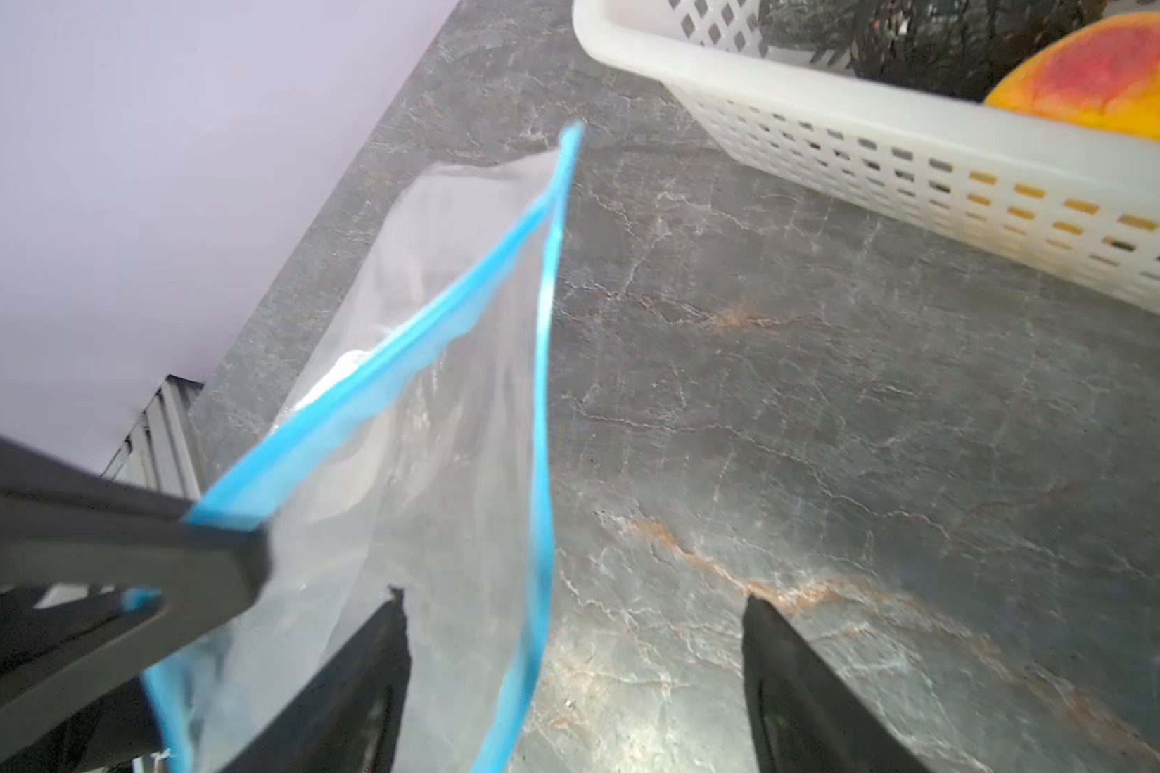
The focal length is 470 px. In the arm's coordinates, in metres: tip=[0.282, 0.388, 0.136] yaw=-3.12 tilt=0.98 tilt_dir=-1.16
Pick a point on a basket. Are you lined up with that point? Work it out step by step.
Basket: at (1131, 242)
Going straight down, the gripper lands at: (719, 599)
Gap right in the picture ≈ 0.130 m
Gap up in the picture ≈ 0.082 m
Picture right, in the arm's axes = (cos(yaw), sin(yaw)) = (cos(-3.12), sin(-3.12)) = (-1.000, -0.022)
Picture up, in the arm's axes = (-sin(yaw), cos(yaw)) = (0.022, -1.000)
Move = gap right × picture right + gap up × picture up = 0.130 × (-1.000, -0.022) + 0.082 × (0.022, -1.000) = (-0.128, -0.085) m
Target = tip + move = (0.282, 0.388) + (-0.128, -0.085) = (0.154, 0.303) m
Distance to move = √((-0.128)² + (-0.085)²) = 0.154 m
Lined up (within 0.02 m)? 0.154 ≥ 0.02, so no
